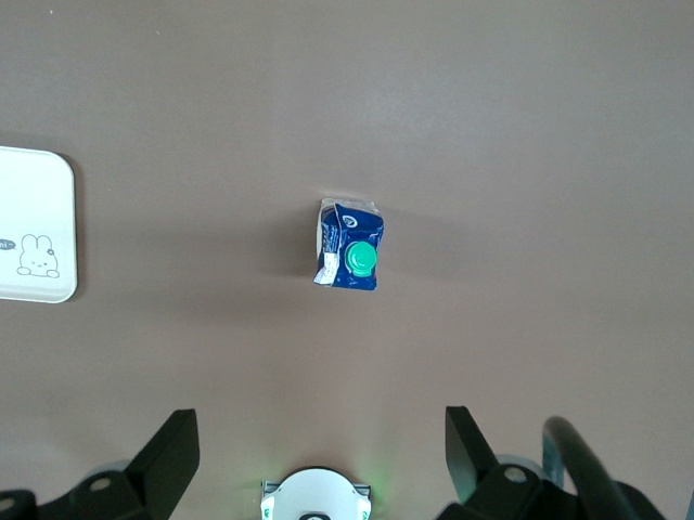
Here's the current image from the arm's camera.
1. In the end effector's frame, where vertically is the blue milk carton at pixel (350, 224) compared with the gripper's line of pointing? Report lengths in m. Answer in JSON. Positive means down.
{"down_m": -0.07}
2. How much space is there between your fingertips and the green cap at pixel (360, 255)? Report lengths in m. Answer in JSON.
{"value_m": 0.27}
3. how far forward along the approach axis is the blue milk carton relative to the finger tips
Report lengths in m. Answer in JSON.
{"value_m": 0.28}
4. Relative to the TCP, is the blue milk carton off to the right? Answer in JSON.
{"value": true}
